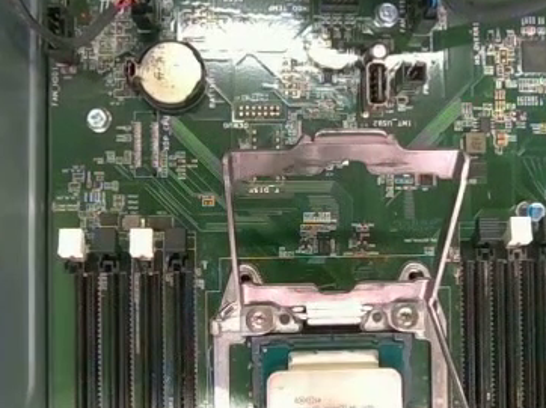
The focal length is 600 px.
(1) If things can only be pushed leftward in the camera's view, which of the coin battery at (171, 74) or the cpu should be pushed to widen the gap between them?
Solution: the coin battery
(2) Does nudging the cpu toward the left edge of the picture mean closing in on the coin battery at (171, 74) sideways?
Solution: yes
